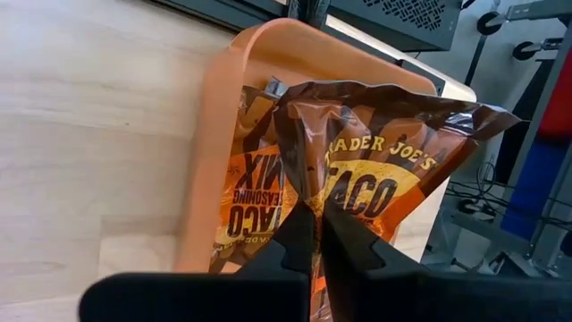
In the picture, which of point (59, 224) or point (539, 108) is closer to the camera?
point (59, 224)

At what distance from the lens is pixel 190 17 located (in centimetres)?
14.9

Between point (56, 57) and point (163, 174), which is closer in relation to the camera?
point (56, 57)

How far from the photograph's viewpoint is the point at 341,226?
0.271ft

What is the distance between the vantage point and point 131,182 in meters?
0.16

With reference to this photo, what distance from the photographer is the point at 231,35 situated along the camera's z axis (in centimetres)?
16.2

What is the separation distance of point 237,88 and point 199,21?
73 mm

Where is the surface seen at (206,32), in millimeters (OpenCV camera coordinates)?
(-44, -70, 156)

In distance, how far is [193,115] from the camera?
0.543 ft

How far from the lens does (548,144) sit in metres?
1.44

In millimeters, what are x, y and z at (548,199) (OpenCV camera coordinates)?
(1218, 172, 1340)

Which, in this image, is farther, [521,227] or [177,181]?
[521,227]

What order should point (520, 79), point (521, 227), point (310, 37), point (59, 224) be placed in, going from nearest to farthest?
point (310, 37) < point (59, 224) < point (521, 227) < point (520, 79)

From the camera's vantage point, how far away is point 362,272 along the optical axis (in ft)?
0.20

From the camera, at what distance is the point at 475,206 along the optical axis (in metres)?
1.62

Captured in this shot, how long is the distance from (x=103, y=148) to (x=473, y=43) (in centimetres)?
199.5

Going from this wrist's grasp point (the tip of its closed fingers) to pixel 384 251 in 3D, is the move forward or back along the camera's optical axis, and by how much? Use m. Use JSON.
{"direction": "back", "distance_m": 0.041}

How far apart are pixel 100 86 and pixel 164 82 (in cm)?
2.9

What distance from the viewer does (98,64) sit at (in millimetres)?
136

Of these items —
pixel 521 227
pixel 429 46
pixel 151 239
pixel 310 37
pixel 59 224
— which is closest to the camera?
pixel 310 37

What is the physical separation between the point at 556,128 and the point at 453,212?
632mm

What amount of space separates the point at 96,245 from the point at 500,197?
1.90 metres

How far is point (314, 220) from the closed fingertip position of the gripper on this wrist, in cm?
2.0

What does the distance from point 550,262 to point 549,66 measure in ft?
5.39

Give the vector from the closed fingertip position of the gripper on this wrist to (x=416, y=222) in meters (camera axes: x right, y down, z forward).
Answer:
(0.134, 0.048, 0.216)

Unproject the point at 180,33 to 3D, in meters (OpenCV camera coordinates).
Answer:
(-0.055, -0.067, 0.149)

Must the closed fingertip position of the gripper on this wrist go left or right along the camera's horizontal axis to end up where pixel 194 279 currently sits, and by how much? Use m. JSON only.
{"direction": "left", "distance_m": 0.022}
